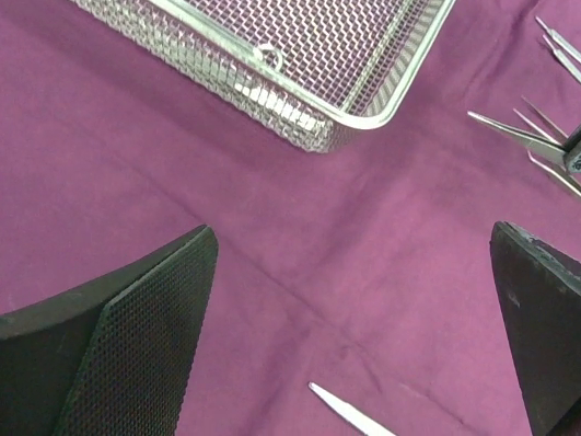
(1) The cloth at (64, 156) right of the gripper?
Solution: no
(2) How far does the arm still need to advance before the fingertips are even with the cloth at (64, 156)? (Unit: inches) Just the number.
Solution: 3.6
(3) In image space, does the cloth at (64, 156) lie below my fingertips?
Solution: no
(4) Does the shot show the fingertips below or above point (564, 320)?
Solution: above
